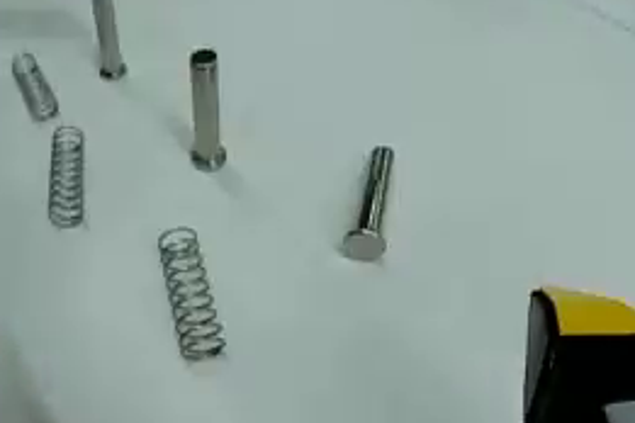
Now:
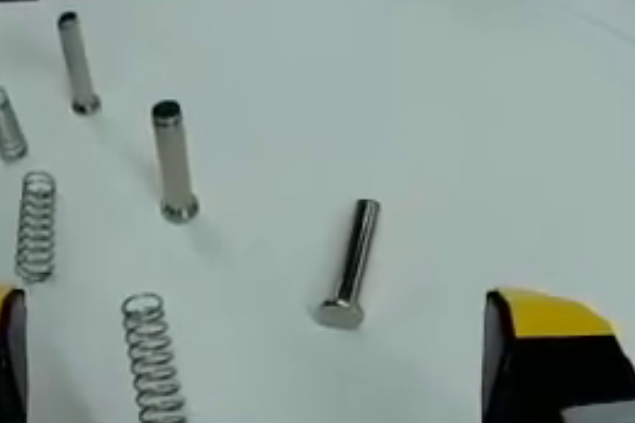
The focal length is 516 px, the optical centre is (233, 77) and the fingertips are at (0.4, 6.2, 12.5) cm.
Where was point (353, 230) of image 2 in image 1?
[370, 174]
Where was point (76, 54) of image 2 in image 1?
[107, 21]
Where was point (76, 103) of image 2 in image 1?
[103, 69]
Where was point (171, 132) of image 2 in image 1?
[207, 78]
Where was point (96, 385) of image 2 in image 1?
[132, 318]
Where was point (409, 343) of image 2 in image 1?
[429, 271]
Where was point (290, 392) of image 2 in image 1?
[320, 320]
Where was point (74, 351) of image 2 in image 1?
[105, 289]
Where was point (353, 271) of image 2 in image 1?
[373, 208]
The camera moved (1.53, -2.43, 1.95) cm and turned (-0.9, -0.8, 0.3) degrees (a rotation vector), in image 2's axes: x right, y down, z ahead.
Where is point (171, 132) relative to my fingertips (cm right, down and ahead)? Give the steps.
In image 1: (207, 78)
Lens distortion: small
Without the rotation = (207, 78) rotated by (0.9, 0.8, -0.3) degrees = (214, 70)
Shift in y = 70 - 132 = -62 px
Pixels from centre = 70 - 77 = -7 px
Depth = (focal length · move down - pixels from centre · move ahead) / shift = (516 · (-2.43) - (-7) · 1.95) / (-62) = (-1253.88 - (-13.65)) / (-62) = -1240.23 / (-62) = 20.0 cm
Right of the camera = (x - centre x) · depth / focal length = (171 - 233) · 20.0 / 516 = -2.4 cm
Down from the camera = (y - centre y) · depth / focal length = (132 - 77) · 20.0 / 516 = 2.1 cm
Offset = (right, down, depth) - fingertips = (-2.4, 2.1, 20.0) - (0.4, 6.2, 12.5) = (-2.8, -4.1, 7.5) cm
Between the fingers? no
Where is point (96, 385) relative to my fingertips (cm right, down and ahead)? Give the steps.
In image 1: (132, 318)
Lens distortion: too large to triangulate
Estimated depth ≈ 15.7 cm
Right of the camera ≈ -5.0 cm
Down from the camera ≈ 11.1 cm
Offset = (right, down, depth) - fingertips = (-5.0, 11.1, 15.7) - (0.4, 6.2, 12.5) = (-5.4, 4.9, 3.2) cm
Between the fingers? no
